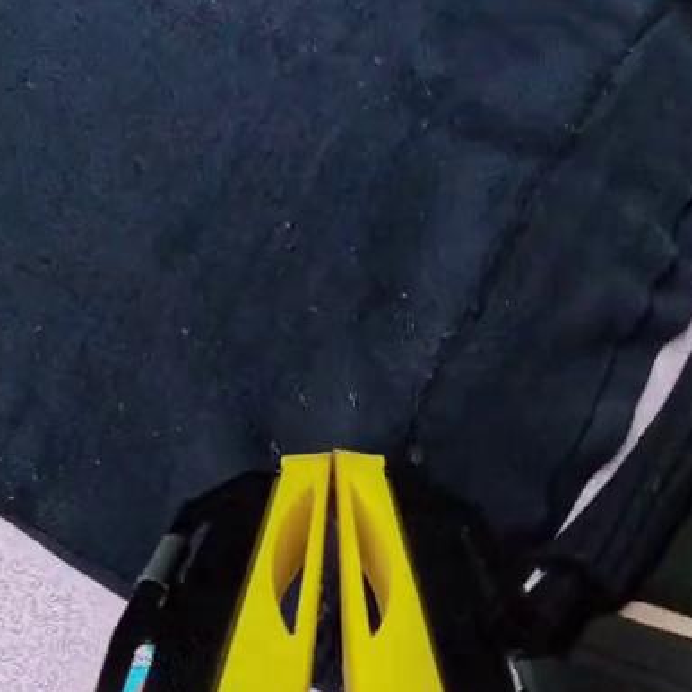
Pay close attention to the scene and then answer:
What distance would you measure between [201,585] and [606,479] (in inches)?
8.34

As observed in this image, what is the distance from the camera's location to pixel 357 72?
22.5cm

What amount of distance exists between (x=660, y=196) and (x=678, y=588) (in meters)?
0.194

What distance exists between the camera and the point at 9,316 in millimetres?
206

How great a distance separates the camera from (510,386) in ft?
0.720

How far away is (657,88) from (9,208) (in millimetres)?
341

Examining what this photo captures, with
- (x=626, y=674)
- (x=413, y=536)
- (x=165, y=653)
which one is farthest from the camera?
(x=626, y=674)

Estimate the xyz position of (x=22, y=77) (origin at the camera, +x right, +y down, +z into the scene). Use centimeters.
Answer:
(-15.8, -14.8, 21.3)

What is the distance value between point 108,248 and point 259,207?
0.226 ft

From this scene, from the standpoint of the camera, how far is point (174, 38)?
22.1 centimetres

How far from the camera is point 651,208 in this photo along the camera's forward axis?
0.767ft

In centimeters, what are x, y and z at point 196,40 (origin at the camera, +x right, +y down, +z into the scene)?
(-6.8, -15.2, 22.2)

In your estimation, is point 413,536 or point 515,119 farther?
point 515,119

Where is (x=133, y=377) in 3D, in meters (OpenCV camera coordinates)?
(-0.093, 0.011, 0.209)

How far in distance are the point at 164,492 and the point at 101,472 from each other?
0.102ft

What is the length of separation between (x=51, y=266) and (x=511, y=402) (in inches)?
8.55

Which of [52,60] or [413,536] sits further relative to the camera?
[52,60]

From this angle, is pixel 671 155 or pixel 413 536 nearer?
pixel 413 536

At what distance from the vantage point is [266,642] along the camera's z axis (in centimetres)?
6.8

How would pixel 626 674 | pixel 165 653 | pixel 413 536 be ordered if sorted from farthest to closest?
1. pixel 626 674
2. pixel 413 536
3. pixel 165 653

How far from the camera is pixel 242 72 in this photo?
0.727 feet

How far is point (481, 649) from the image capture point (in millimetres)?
69

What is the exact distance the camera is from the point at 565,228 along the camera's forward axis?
227mm
